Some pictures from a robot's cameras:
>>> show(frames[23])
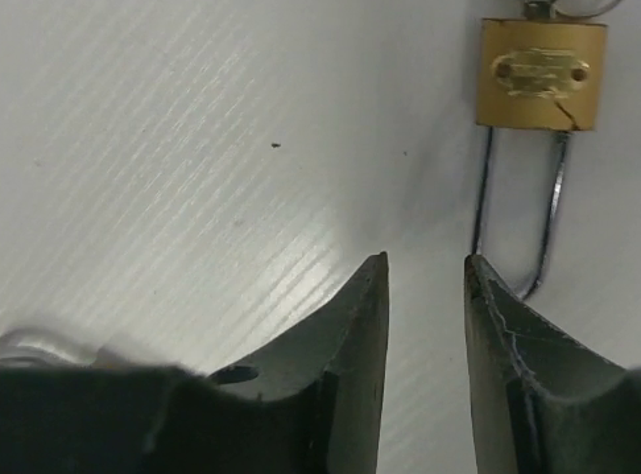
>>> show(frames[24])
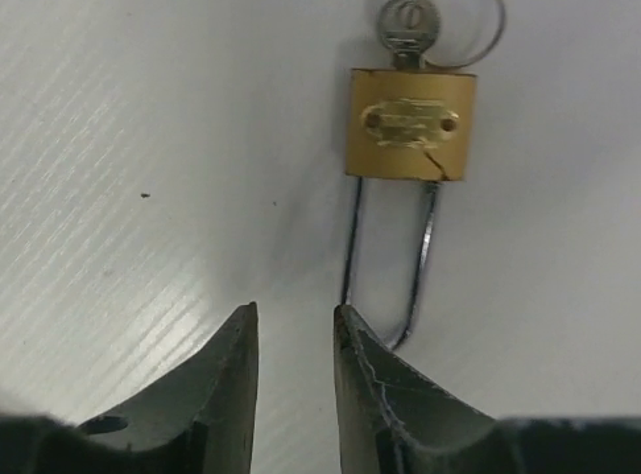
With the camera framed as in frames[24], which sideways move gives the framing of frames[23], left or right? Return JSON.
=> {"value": "left"}
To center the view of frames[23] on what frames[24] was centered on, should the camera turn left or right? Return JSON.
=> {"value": "right"}
